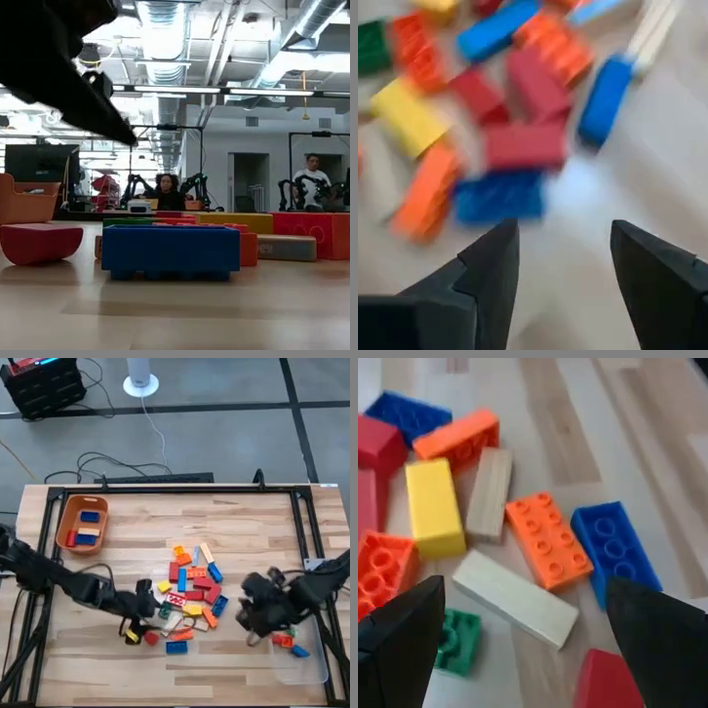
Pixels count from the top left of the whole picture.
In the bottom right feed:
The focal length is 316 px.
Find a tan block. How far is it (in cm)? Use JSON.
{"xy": [512, 597], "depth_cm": 18.5}
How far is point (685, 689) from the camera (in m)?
0.068
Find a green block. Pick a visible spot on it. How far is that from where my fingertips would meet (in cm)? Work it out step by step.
Where the fingertips would meet: pixel (524, 590), depth ≈ 11.0 cm
Green block: pixel (455, 636), depth ≈ 16.7 cm
Ahead = object depth − fingertip depth = 16.7 − 11.0 = 5.7 cm
Right of the fingertips ≈ -3.1 cm
Down from the fingertips ≈ 3.4 cm
Distance = √(ahead² + right² + down²) = √(5.7² + (-3.1)² + 3.4²) = 7.3 cm
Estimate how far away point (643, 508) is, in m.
0.233
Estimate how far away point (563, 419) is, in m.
0.279
